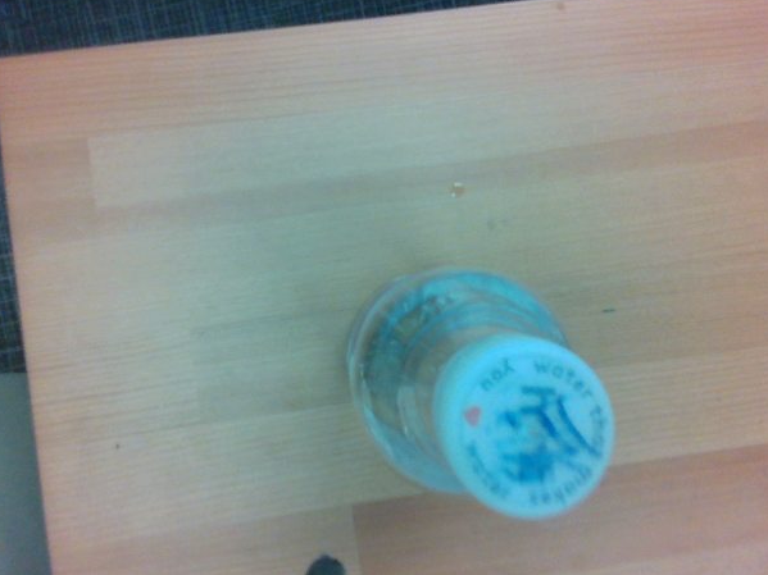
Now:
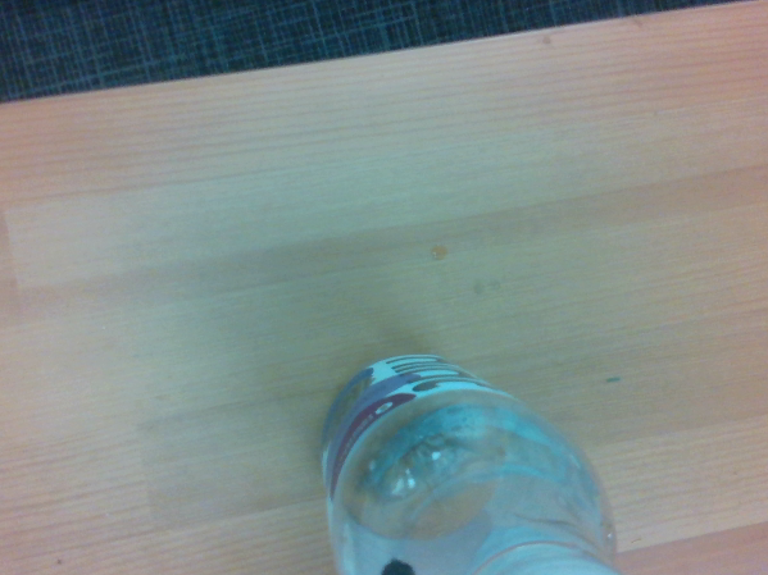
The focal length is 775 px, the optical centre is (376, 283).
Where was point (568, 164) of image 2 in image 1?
[576, 117]
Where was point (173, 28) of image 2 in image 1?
[226, 18]
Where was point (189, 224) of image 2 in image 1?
[240, 158]
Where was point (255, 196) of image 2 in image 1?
[298, 136]
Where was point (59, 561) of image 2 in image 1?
[120, 443]
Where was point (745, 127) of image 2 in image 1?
[739, 89]
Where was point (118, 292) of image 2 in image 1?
[178, 215]
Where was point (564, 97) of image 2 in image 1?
[574, 57]
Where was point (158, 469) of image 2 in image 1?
[206, 368]
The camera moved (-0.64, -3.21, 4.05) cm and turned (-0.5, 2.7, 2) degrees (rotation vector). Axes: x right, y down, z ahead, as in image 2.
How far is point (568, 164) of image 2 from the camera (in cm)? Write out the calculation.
Match in image 1: (576, 117)
Lens distortion: small
Corrected for the turn = (576, 117) rotated by (0.5, -2.7, -2) degrees = (532, 106)
Disparity in y = 106 − 164 = -58 px
Pixels from centre = 106 − 283 = -177 px
Depth = (focal length × move down − pixels from centre × move ahead) / disparity = (775 × (-3.21) − (-177) × 4.05) / (-58) = (-2487.75 − (-716.85)) / (-58) = -1770.9 / (-58) = 30.5 cm
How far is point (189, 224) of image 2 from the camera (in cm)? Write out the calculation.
Match in image 1: (240, 158)
Lens distortion: small
Corrected for the turn = (240, 158) rotated by (0.5, -2.7, -2) degrees = (197, 155)
Disparity in y = 155 − 224 = -69 px
Pixels from centre = 155 − 283 = -128 px
Depth = (focal length × move down − pixels from centre × move ahead) / disparity = (775 × (-3.21) − (-128) × 4.05) / (-69) = (-2487.75 − (-518.4)) / (-69) = -1969.35 / (-69) = 28.5 cm
